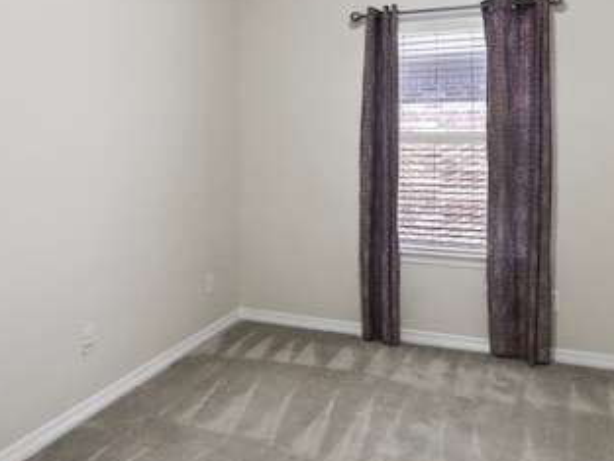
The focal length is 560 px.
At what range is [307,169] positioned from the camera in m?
3.90

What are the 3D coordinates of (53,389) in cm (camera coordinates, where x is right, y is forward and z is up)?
(-110, 248, -68)

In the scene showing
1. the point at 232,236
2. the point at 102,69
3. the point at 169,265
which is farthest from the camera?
the point at 232,236

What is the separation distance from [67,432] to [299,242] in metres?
1.94

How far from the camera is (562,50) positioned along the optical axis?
129 inches

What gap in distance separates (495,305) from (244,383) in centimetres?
154

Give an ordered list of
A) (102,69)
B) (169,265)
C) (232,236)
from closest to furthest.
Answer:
(102,69) < (169,265) < (232,236)

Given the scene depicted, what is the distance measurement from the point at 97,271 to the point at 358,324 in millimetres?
1885

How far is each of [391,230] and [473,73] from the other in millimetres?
1104

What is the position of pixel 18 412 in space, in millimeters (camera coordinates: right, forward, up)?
(-1169, 2309, -727)

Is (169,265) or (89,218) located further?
(169,265)

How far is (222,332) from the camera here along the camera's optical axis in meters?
3.90

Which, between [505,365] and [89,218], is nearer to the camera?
[89,218]

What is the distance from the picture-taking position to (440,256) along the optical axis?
3707 mm

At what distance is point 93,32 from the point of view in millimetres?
2487

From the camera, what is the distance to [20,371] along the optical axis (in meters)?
2.29

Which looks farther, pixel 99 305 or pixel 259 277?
pixel 259 277

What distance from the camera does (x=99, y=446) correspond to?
2.45m

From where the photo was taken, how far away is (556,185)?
11.2 feet

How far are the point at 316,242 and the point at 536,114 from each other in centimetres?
160

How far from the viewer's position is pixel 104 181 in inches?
105

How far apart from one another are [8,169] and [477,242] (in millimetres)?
2707

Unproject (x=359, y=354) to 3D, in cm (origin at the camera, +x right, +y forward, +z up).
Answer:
(31, 360, -73)
